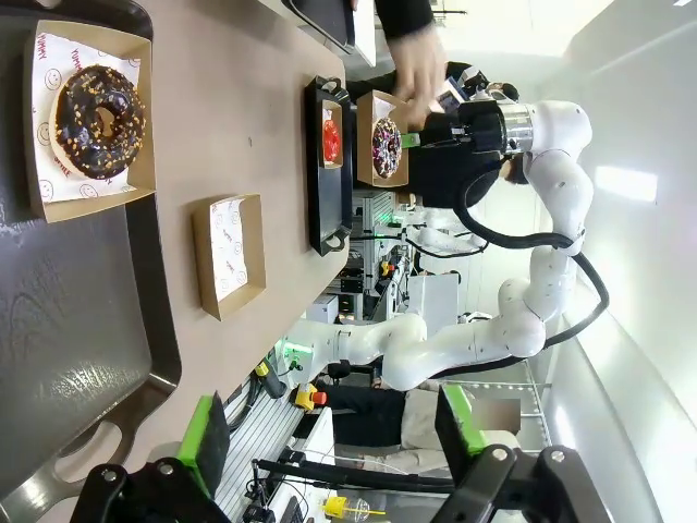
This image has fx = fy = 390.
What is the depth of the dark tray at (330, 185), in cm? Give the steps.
Real span ≈ 40.9 cm
Opposite edges: (326, 79), (332, 250)
Span in pixels = √((332 - 326)² + (250 - 79)²) = 171 px
Distance = focal length × real span / span in pixels = 390 × 40.9 / 171 = 93.3 cm
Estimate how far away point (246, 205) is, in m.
0.542
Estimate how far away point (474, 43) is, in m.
3.634
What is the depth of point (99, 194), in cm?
28.1
